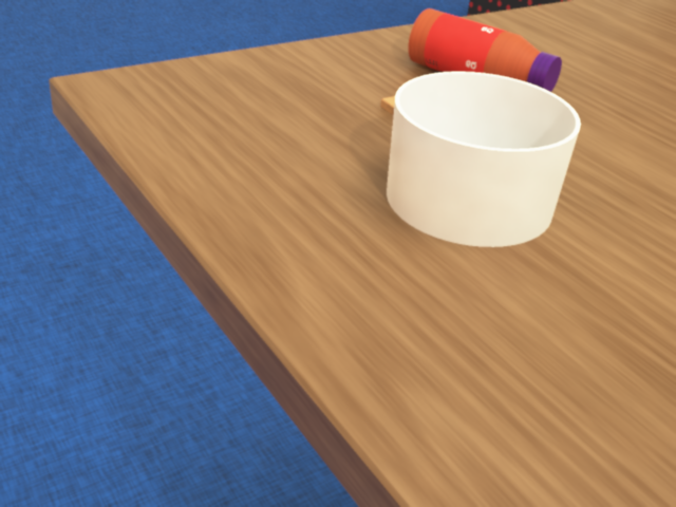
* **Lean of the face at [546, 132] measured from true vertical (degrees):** 2
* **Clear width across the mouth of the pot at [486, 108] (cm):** 9.8
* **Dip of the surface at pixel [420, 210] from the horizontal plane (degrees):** 88
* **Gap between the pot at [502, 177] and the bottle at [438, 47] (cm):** 10.7
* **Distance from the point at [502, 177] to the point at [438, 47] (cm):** 23.8
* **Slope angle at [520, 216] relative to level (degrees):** 88
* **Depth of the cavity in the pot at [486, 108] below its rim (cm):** 5.5
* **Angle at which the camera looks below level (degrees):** 34
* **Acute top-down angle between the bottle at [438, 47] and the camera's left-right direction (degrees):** 36
